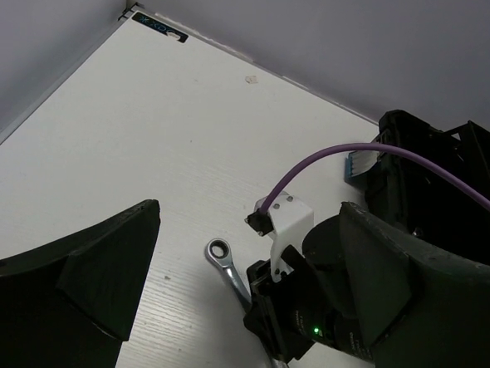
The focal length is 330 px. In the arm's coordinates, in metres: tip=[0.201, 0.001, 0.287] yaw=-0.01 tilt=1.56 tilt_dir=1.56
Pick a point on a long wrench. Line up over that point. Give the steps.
Long wrench: pixel (218, 255)
Going straight down, the gripper lands at: (148, 335)
Gap right in the image ≈ 0.069 m
Gap up in the image ≈ 0.104 m
Image right, in the arm's axes = (cos(yaw), sin(yaw)) = (cos(-0.01), sin(-0.01)) = (1.000, -0.010)
Image up, in the arm's axes = (-sin(yaw), cos(yaw)) = (0.010, 1.000)
Move = gap right · image right + gap up · image up = 0.069 · (1.000, -0.010) + 0.104 · (0.010, 1.000) = (0.070, 0.103) m
New position = tip + move = (0.201, 0.001) + (0.070, 0.103) = (0.271, 0.104) m
Distance to move = √(0.070² + 0.103²) = 0.125 m
Lined up to begin with (within 0.02 m)? 0.125 ≥ 0.02, so no
